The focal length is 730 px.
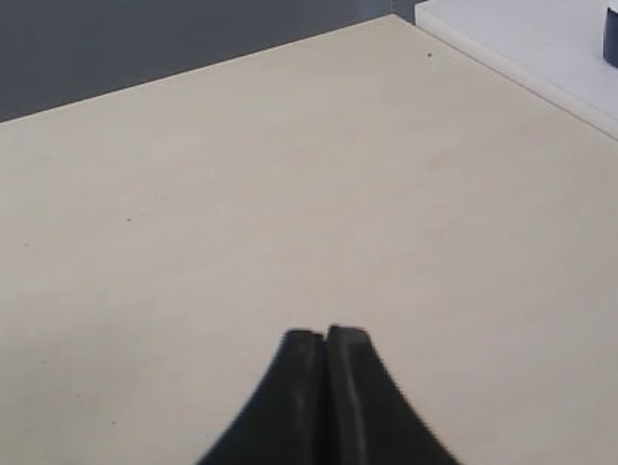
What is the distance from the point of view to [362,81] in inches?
23.45

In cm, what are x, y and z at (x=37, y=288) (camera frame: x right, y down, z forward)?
(-15.8, 3.2, 43.4)

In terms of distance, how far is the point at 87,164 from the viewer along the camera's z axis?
54.2 cm

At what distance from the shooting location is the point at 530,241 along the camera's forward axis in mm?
413

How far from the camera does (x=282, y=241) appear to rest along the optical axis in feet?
1.449

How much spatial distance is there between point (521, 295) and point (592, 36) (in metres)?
0.315

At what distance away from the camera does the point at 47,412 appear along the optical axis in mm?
361

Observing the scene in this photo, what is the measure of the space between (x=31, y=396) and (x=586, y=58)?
0.461m

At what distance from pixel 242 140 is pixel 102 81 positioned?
26.0cm

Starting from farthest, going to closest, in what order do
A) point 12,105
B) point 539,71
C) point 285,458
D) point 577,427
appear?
1. point 12,105
2. point 539,71
3. point 577,427
4. point 285,458

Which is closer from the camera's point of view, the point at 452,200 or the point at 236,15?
the point at 452,200

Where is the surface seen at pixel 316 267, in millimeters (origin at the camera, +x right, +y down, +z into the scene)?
(4, 20, 419)

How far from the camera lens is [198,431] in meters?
0.341

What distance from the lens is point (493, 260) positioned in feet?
1.329

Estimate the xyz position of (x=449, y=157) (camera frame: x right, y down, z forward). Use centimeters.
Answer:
(9.6, -5.1, 49.2)

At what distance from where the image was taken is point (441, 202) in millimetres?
452

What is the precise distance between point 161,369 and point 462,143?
25.8cm

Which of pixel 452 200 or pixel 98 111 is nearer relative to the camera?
pixel 452 200

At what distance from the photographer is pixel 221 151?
1.753 ft

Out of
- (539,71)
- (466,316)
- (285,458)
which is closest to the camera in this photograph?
(285,458)

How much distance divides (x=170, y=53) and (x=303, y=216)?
0.355 metres

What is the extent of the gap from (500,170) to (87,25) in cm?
43.7

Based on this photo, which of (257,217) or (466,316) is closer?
(466,316)
